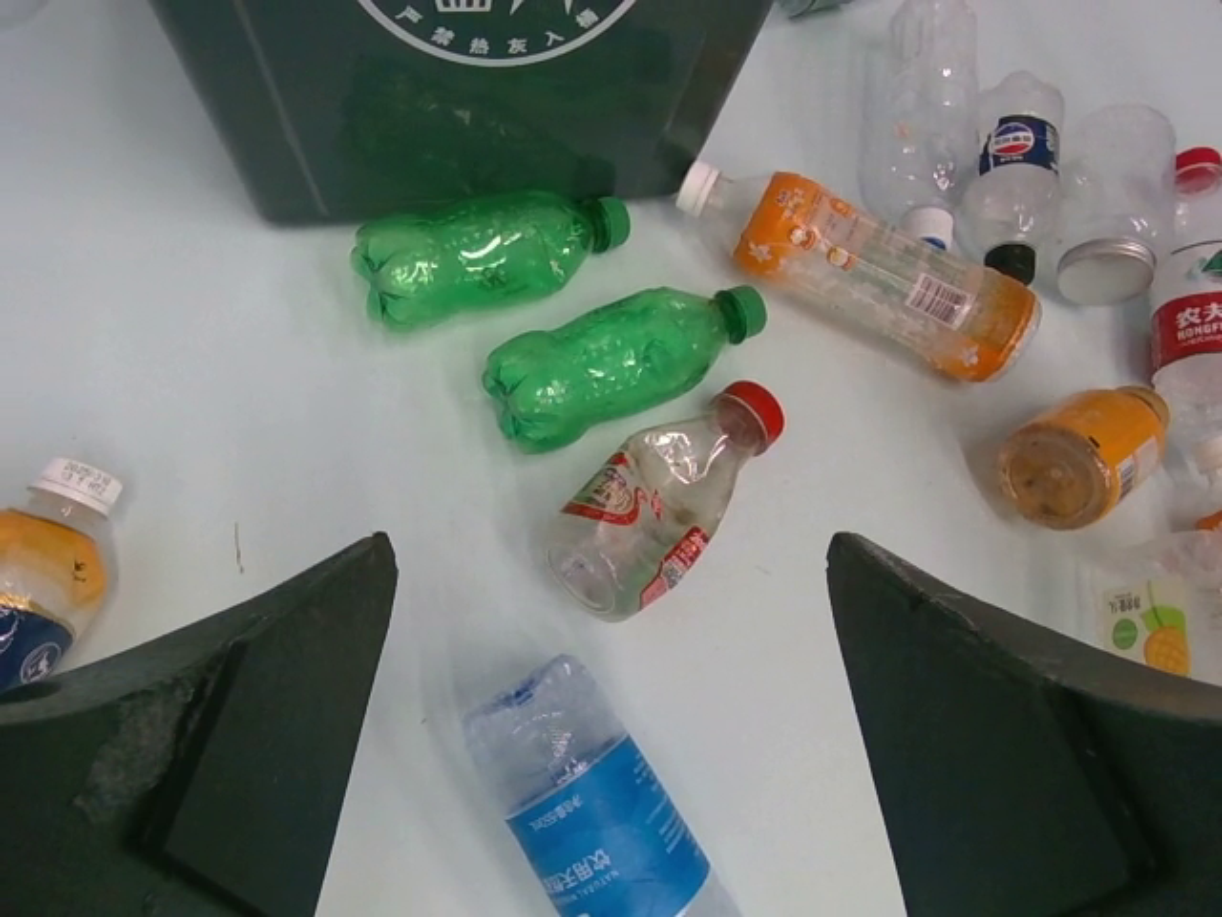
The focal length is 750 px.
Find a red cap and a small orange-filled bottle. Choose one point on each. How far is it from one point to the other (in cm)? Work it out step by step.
Red cap: pixel (753, 396), depth ≈ 40.1 cm
Small orange-filled bottle: pixel (1083, 453), depth ≈ 38.6 cm
Gap in the image plane ≈ 17.3 cm
Depth gap = 40.1 − 38.6 = 1.5 cm
Distance = √(gap in the image plane² + depth gap²) = √(17.3² + 1.5²) = 17.4 cm
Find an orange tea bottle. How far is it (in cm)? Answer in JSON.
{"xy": [52, 539], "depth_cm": 30.9}
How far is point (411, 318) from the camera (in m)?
0.392
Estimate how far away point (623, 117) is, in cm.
39.0
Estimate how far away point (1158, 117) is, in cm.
50.0
